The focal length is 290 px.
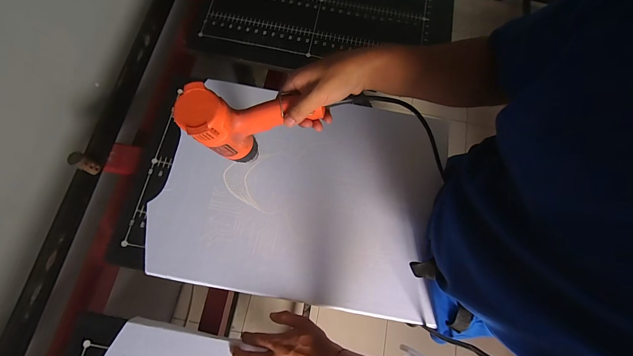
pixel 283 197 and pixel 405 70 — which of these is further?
pixel 283 197

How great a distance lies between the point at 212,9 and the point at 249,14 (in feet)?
0.279

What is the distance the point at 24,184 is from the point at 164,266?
34.3 centimetres

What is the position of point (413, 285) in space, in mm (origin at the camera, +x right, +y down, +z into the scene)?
(174, 193, 522)

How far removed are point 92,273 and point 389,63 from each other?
751 mm

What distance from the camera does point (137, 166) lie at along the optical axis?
59.0cm

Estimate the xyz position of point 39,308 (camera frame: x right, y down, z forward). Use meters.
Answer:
(-0.465, 0.220, 0.491)

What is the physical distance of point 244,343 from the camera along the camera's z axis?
1.565 ft

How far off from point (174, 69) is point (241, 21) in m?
0.193

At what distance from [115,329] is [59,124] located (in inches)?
16.81

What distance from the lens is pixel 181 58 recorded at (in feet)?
2.157

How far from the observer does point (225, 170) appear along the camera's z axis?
56.8cm

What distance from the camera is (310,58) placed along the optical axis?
2.224ft

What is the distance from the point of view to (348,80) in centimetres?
34.9

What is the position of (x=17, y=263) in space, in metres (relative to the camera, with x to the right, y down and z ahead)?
(-0.565, 0.161, 0.553)

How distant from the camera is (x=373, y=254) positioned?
1.767ft

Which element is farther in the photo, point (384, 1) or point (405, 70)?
point (384, 1)

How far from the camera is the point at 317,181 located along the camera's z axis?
58.2 centimetres

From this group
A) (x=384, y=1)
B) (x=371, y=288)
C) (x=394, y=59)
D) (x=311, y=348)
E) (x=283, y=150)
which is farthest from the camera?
(x=384, y=1)

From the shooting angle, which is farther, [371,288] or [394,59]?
[371,288]

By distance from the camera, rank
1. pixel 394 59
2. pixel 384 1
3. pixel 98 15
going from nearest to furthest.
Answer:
pixel 394 59, pixel 98 15, pixel 384 1

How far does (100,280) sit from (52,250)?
0.620ft

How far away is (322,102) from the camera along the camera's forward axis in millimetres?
359
